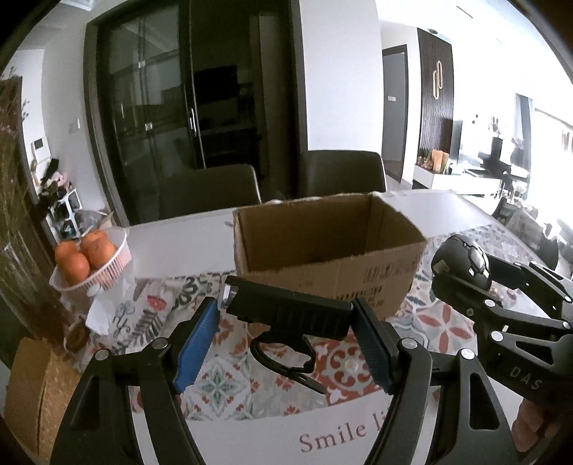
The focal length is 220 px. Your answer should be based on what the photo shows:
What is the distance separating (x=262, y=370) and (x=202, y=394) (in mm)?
92

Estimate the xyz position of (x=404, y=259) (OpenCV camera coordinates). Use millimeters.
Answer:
(144, 19, 233)

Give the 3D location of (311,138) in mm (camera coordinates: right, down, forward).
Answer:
(182, -702, 1354)

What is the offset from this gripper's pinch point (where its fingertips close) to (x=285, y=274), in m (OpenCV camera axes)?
(0.002, -0.004, 0.082)

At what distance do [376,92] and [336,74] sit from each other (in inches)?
13.12

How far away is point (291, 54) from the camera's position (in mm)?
1057

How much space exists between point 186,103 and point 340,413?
5.430 ft

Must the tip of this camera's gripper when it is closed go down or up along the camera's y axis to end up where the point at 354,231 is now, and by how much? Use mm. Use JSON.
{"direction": "up", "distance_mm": 55}

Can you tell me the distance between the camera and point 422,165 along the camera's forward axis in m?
2.23

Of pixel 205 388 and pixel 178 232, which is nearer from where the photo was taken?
pixel 205 388

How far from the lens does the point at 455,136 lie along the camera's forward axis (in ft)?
6.98

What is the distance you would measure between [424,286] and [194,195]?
70.8 cm

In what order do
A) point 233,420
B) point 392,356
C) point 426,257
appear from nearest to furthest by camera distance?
point 392,356, point 233,420, point 426,257

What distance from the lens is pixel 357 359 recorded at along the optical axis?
266 millimetres

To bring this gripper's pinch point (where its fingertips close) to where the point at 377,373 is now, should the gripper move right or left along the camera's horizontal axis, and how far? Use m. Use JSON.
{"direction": "right", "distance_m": 0.038}

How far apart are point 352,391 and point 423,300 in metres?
0.21

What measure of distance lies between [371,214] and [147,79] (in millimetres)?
1658

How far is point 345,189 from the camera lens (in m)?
0.86

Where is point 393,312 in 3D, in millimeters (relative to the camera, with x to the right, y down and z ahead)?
(177, 112, 311)

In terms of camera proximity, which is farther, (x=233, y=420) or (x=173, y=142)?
(x=173, y=142)

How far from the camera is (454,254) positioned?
0.12m

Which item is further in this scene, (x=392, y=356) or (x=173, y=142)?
(x=173, y=142)

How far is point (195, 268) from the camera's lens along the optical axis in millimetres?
445

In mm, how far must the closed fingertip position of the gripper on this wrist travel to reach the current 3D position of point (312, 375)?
191

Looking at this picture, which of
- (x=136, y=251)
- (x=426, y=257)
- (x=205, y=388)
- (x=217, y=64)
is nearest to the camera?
(x=205, y=388)

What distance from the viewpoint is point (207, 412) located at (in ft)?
0.68

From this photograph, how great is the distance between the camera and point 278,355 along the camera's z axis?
283 millimetres
